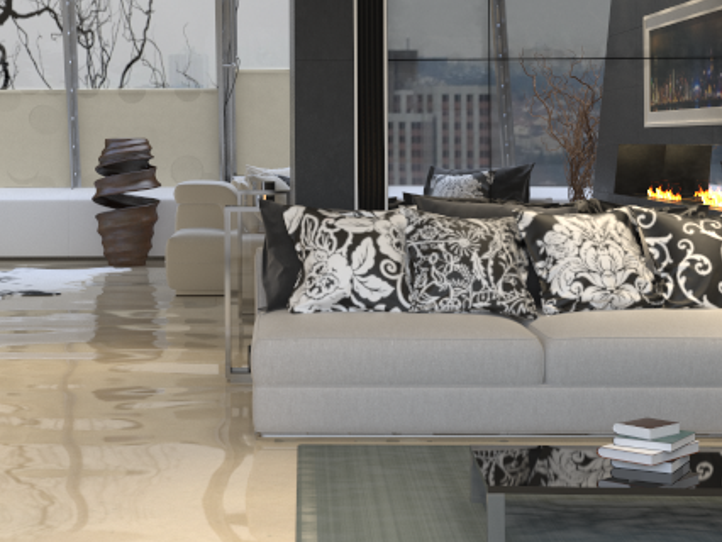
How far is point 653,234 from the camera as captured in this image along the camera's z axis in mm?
6915

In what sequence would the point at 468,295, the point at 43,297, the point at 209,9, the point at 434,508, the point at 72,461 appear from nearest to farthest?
the point at 434,508 → the point at 72,461 → the point at 468,295 → the point at 43,297 → the point at 209,9

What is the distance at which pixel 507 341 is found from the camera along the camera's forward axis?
239 inches

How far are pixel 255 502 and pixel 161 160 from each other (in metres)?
10.5

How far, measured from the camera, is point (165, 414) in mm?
6634

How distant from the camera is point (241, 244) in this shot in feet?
24.5

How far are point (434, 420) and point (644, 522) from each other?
4.54 feet

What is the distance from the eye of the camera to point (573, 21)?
736 cm

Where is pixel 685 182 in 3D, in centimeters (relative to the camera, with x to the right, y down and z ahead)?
(157, -44, 746)

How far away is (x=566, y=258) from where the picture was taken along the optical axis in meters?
6.69

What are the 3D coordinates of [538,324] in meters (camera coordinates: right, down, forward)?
(0.74, 0.22, 6.47)

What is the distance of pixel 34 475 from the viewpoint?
17.7ft

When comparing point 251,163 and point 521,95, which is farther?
point 251,163

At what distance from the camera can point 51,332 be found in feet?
30.7

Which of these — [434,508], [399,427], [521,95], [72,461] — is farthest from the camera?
[521,95]

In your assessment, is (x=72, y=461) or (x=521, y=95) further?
(x=521, y=95)

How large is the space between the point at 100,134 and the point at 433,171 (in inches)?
329

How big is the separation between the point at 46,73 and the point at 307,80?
324 inches

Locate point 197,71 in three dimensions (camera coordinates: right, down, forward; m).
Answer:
(-1.65, -2.01, 15.01)

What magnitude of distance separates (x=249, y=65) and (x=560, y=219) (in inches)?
340

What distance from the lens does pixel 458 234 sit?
6637 mm

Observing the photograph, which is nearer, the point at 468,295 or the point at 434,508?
the point at 434,508

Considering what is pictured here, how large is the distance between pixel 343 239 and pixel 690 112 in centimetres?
197
